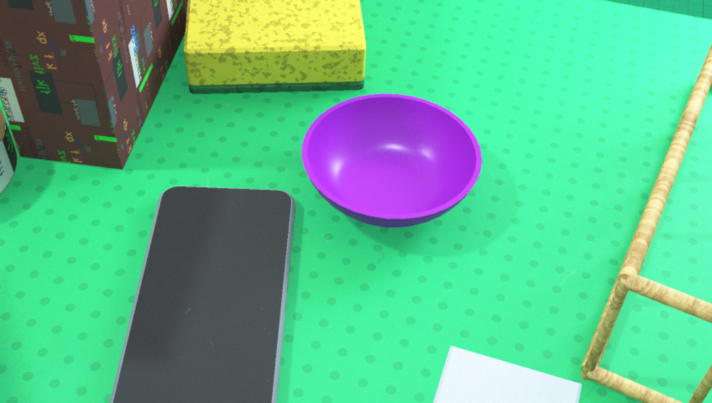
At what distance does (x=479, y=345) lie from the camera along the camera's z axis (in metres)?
0.427

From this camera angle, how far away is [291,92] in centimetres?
55.2

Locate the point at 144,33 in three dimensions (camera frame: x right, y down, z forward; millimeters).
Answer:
(-122, -97, 508)

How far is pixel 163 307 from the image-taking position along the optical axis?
42.6 cm

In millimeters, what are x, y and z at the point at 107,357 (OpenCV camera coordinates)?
(-118, 74, 415)

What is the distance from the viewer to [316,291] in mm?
446

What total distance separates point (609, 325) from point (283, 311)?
0.153 metres

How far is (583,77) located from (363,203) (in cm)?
18.9

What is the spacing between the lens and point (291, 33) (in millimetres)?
537

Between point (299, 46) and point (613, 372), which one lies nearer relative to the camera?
point (613, 372)

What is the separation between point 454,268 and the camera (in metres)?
0.460

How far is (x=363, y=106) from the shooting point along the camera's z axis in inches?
19.95

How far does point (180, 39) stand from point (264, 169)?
0.432 feet

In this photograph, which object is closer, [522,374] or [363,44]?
[522,374]

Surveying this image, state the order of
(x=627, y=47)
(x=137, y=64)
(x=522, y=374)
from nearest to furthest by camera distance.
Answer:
(x=522, y=374) → (x=137, y=64) → (x=627, y=47)

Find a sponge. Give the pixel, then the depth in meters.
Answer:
(274,46), 0.527 meters

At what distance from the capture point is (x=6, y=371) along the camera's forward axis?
0.408m

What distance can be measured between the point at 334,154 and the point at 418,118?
0.177 feet
